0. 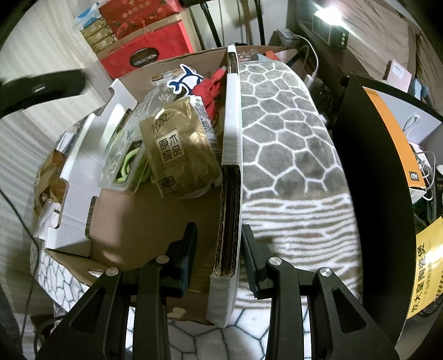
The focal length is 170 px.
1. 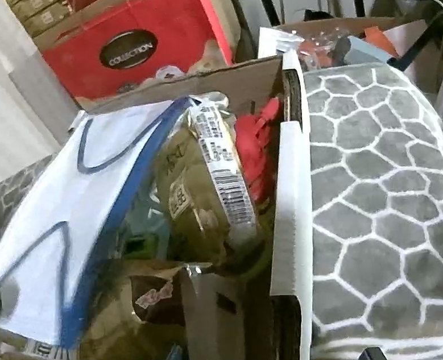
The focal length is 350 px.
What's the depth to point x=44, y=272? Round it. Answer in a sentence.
I'd say 15 cm.
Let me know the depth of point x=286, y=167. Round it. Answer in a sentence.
The camera is 15 cm from point x=286, y=167.
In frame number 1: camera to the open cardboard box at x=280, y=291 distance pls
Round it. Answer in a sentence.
That's 11 cm.
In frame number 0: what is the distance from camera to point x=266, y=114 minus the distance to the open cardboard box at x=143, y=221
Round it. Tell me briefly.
Just about 3 cm.
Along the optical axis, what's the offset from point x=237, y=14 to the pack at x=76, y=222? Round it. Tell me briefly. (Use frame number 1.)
Something like -73 cm.
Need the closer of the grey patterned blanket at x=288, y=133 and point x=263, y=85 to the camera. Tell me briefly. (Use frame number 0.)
Should be the grey patterned blanket at x=288, y=133.
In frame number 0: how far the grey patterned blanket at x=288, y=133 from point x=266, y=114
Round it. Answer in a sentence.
It comes to 4 cm.
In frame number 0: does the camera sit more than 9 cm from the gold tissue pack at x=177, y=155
yes
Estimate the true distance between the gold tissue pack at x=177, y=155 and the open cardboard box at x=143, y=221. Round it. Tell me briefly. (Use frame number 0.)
About 7 cm apart.
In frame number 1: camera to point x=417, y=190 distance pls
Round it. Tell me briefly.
Roughly 19 cm.
